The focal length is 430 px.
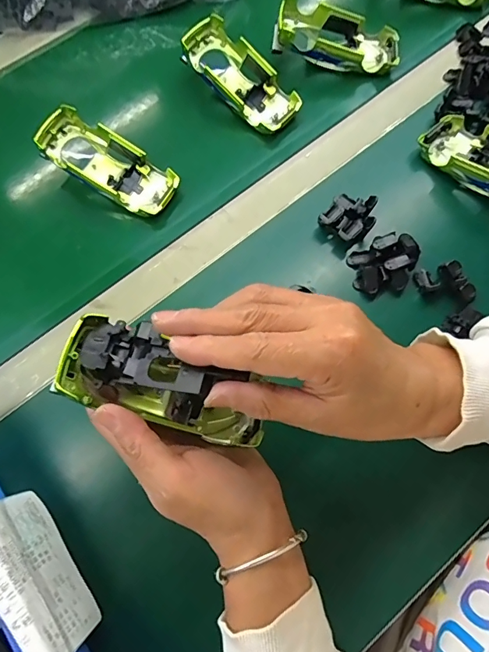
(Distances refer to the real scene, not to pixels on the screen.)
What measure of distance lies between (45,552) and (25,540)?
0.016 metres

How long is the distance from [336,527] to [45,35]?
63.6 centimetres

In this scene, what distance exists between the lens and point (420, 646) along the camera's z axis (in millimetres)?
303

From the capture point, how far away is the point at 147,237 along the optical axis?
42.8 centimetres

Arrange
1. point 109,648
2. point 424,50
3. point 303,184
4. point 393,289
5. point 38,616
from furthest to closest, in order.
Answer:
point 424,50, point 303,184, point 393,289, point 109,648, point 38,616

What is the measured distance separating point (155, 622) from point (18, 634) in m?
0.099

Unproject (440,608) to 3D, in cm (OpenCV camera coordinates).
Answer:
(13.6, 19.6, 29.6)

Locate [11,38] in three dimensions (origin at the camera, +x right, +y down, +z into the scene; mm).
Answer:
(-267, -330, 489)

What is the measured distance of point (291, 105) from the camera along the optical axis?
44.6cm

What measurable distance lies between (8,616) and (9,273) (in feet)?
0.981

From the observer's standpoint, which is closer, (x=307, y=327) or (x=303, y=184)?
(x=307, y=327)

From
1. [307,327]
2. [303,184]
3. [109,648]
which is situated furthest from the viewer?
[303,184]

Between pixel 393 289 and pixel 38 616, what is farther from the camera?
pixel 393 289

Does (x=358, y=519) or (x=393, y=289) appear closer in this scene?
(x=393, y=289)

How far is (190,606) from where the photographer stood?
0.306 meters

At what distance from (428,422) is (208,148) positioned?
1.179ft

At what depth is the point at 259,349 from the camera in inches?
8.24

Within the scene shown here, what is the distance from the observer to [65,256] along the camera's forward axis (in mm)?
429

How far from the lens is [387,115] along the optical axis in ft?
1.493

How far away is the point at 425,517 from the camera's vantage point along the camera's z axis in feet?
1.367

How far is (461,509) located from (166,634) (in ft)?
0.945

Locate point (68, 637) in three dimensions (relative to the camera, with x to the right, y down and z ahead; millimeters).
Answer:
(-105, 185, 254)

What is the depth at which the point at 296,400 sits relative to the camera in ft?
0.733
